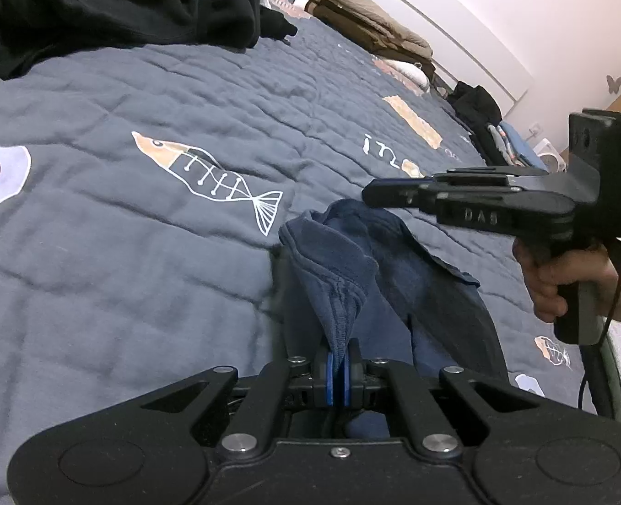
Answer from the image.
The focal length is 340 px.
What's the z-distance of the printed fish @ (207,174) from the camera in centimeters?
25.5cm

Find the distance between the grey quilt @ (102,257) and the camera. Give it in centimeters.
16.4cm

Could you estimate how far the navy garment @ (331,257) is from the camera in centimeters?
16.8cm

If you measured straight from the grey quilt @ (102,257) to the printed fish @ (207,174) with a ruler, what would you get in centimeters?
11.5cm

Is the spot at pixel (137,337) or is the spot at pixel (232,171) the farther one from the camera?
the spot at pixel (232,171)

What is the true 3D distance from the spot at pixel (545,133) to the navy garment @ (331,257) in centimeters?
222.7cm

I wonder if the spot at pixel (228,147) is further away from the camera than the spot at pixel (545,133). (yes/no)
no

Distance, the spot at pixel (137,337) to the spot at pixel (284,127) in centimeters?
29.4cm

